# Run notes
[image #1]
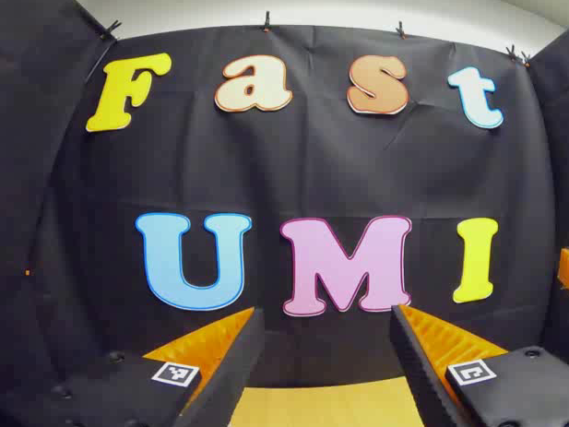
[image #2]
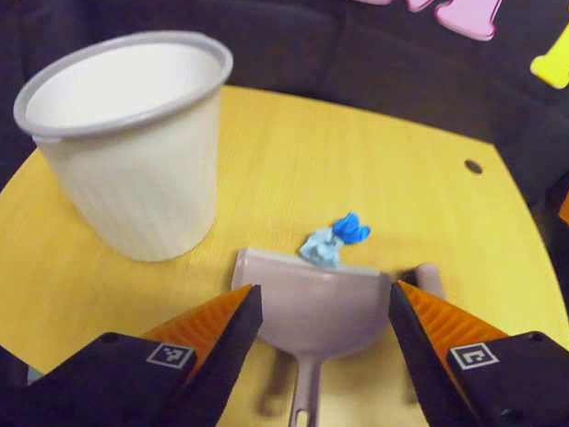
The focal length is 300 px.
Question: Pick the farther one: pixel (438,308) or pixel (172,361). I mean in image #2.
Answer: pixel (438,308)

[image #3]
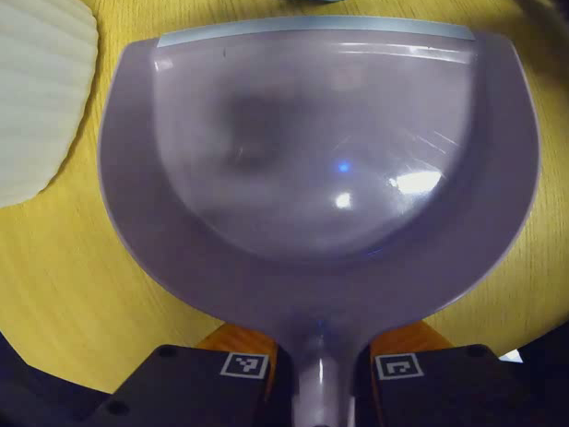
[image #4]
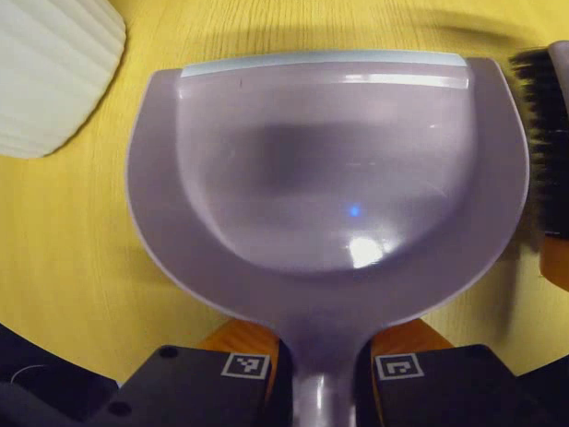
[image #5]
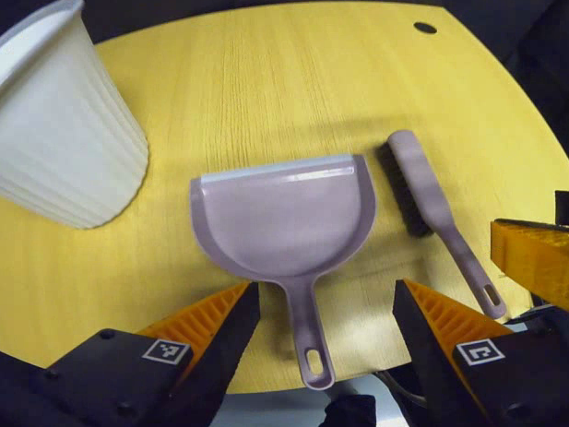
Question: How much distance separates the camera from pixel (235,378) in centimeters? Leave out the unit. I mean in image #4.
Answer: 7.3

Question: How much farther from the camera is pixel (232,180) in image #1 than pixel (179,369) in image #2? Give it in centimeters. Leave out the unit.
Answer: 79.3

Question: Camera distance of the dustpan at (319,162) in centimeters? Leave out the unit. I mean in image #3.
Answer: 14.4

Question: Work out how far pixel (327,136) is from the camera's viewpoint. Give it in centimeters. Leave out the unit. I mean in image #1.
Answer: 88.0

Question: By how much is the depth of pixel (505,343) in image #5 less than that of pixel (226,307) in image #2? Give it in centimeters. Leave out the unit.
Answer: 6.2

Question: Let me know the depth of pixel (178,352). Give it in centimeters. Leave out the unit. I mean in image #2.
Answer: 8.2

